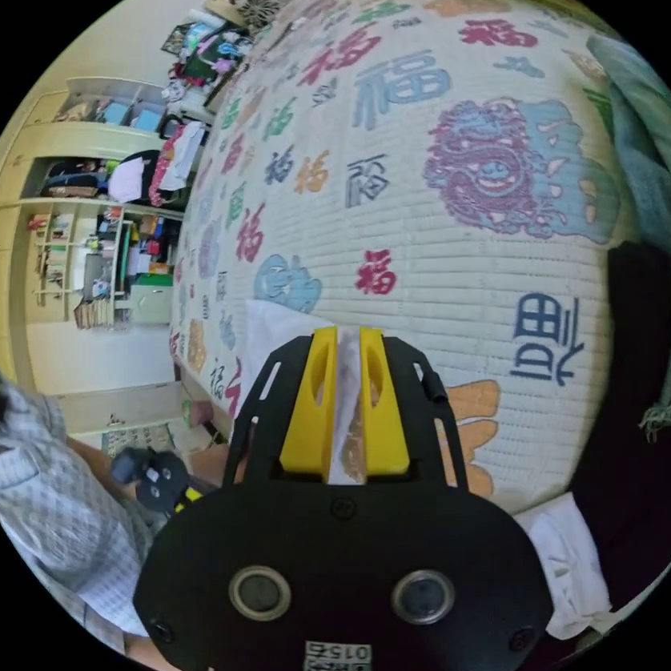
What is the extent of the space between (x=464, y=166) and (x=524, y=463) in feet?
0.869

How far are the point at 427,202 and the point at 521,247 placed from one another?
0.092 m

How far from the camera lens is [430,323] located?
0.182m

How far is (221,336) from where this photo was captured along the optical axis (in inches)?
18.50

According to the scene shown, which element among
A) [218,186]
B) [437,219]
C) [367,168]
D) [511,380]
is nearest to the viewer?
[511,380]

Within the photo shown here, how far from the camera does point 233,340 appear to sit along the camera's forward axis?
0.428 metres

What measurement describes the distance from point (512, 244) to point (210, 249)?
632 mm

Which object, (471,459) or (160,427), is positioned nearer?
(471,459)

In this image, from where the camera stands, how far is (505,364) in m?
0.145

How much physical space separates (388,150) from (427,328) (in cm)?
19.5

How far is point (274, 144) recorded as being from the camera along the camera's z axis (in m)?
0.329

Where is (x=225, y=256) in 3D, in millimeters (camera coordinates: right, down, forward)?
(-244, -173, 451)

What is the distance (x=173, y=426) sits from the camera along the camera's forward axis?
182.0cm

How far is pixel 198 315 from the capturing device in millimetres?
594

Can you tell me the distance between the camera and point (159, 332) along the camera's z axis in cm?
242.7

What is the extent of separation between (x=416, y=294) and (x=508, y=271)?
0.263ft

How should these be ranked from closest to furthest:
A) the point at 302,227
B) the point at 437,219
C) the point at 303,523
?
1. the point at 303,523
2. the point at 437,219
3. the point at 302,227

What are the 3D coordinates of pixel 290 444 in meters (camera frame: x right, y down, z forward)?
(-0.014, 0.034, 0.065)

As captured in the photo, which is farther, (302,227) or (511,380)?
(302,227)

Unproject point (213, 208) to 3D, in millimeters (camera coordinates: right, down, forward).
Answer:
(-350, -356, 531)

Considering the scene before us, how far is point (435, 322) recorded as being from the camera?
0.179 metres

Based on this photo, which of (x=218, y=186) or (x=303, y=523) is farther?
(x=218, y=186)
